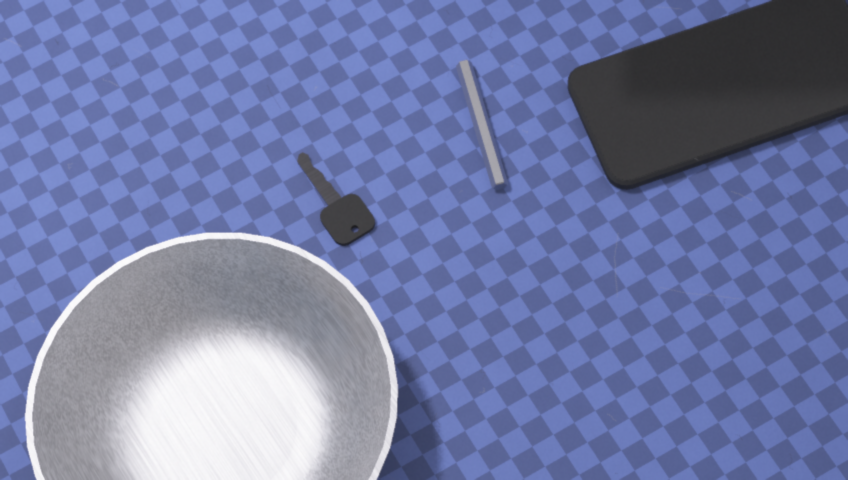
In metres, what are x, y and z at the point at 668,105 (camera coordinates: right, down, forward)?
(0.123, -0.068, 1.045)

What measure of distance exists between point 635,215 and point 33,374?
0.304 metres

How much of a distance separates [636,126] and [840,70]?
0.354 ft

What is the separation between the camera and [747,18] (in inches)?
41.89

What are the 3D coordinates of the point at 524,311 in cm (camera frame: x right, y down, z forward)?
(4.9, 3.5, 101.0)

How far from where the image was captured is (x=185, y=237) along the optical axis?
0.995 m

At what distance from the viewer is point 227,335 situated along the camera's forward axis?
3.312 feet

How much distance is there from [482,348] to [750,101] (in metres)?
0.187

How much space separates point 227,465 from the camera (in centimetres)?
98.1

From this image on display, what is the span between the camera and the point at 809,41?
1.056 metres

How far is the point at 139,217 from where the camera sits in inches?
41.15

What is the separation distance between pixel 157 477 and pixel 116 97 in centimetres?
21.2

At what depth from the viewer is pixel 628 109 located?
1045mm

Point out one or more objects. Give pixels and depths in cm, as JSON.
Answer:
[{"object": "key", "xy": [338, 207], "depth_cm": 103.8}]

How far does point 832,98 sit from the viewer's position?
3.415 feet

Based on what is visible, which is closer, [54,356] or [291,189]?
[54,356]
